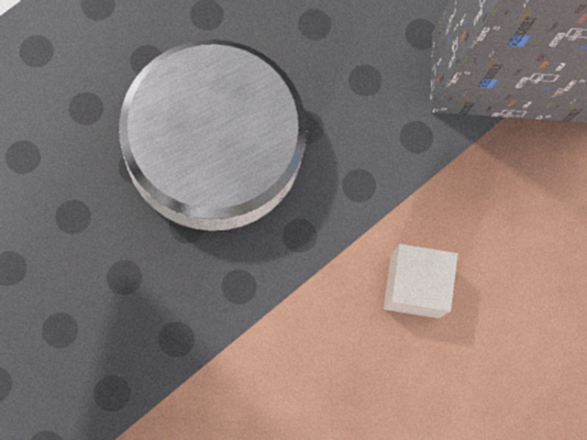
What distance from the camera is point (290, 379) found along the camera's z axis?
49.6 centimetres

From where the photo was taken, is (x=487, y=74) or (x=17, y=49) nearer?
(x=487, y=74)

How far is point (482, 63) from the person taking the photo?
459 mm

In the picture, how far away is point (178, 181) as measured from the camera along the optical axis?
0.48m

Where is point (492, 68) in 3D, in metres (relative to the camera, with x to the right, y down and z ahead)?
(0.086, -0.066, 0.464)

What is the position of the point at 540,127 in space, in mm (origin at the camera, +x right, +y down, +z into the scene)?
(122, -46, 529)

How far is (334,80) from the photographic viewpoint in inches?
20.79

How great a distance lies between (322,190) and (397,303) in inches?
2.76

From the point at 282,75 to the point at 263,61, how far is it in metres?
0.01

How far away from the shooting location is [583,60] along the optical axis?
1.472 feet

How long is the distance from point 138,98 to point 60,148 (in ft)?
0.18

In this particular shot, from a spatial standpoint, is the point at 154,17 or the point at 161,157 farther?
the point at 154,17

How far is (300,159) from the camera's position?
19.13 inches

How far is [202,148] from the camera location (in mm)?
480

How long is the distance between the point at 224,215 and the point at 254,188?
18 millimetres

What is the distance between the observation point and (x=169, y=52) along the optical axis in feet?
1.61
